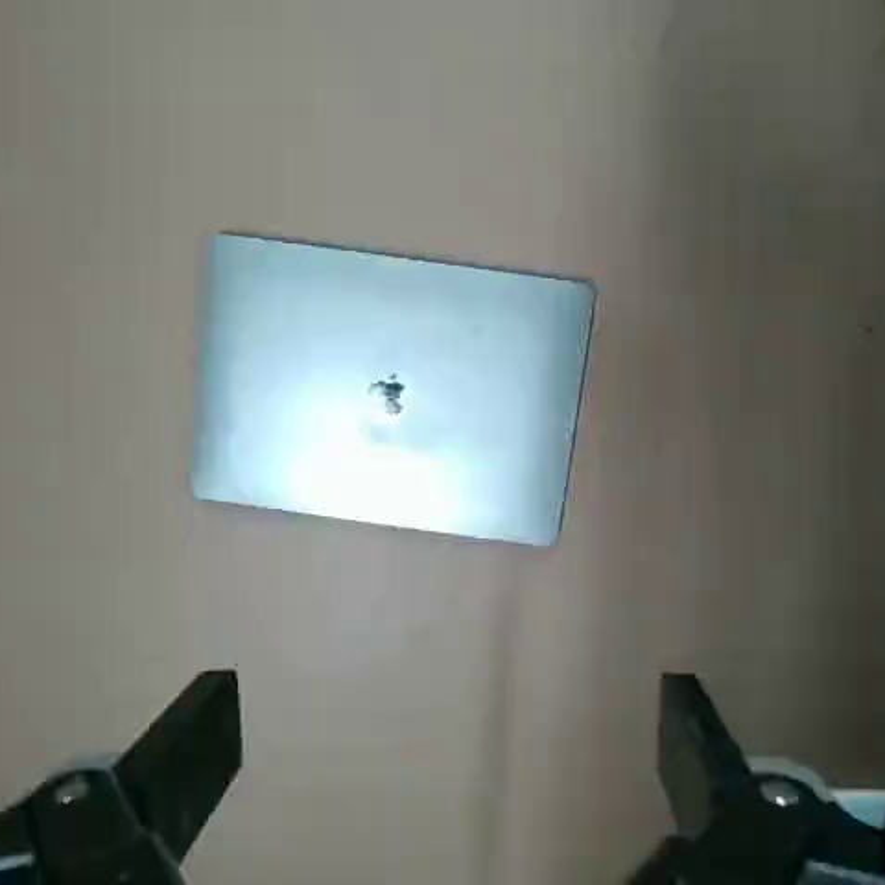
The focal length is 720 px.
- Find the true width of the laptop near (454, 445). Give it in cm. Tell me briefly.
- For the laptop near (454, 445), the width is 21.7 centimeters.
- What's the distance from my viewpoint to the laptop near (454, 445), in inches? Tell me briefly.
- The laptop near (454, 445) lies at roughly 23.0 inches from the camera.
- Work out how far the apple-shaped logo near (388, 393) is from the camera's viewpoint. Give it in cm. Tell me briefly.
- From the lens, the apple-shaped logo near (388, 393) is about 58.0 centimeters away.
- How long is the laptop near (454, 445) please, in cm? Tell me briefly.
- The overall length of the laptop near (454, 445) works out to 30.8 centimeters.
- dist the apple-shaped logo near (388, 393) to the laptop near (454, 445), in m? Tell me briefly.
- The 3D distance between the apple-shaped logo near (388, 393) and the laptop near (454, 445) comes to 0.068 meters.
